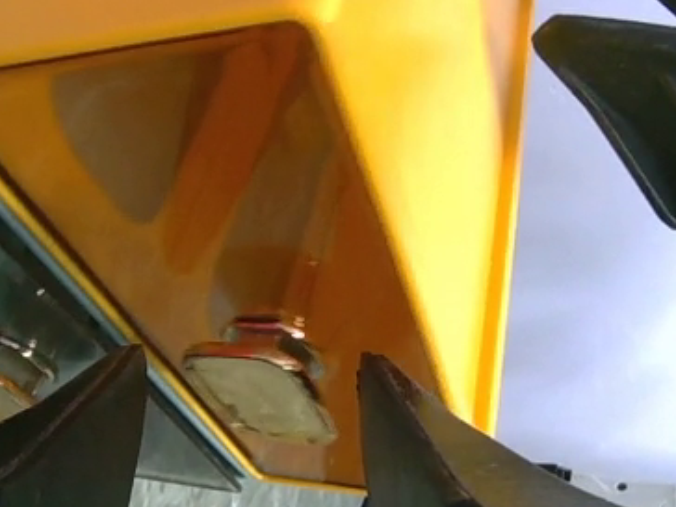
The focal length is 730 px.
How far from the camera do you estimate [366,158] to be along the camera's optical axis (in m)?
0.105

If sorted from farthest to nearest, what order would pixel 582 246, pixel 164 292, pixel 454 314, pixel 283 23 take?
pixel 582 246 → pixel 454 314 → pixel 164 292 → pixel 283 23

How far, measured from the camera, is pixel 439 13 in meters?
0.156

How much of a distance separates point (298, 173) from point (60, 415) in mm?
49

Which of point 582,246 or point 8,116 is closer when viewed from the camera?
point 8,116

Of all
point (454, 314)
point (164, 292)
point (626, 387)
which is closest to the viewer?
point (164, 292)

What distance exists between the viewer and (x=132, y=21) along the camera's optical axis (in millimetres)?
94

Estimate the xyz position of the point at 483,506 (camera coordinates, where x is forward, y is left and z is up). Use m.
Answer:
(0.073, -0.014, -0.025)

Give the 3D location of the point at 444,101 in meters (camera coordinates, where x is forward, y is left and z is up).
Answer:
(0.162, -0.023, 0.033)

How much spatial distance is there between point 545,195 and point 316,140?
2.352 feet

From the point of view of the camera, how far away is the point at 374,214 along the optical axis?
11.4 cm

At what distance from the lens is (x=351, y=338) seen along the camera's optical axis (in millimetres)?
145

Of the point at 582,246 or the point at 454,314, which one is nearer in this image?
the point at 454,314

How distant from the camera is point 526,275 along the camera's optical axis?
83.3 centimetres

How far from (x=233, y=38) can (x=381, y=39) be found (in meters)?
0.029

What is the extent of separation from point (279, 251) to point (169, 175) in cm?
2.4

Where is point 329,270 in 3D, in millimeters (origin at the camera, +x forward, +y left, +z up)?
(128, 2, -3)

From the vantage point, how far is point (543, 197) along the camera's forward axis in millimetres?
786

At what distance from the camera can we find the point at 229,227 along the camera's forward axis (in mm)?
124

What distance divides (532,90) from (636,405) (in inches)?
15.56

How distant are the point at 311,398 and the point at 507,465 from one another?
6.1 centimetres

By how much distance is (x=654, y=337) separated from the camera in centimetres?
82.0
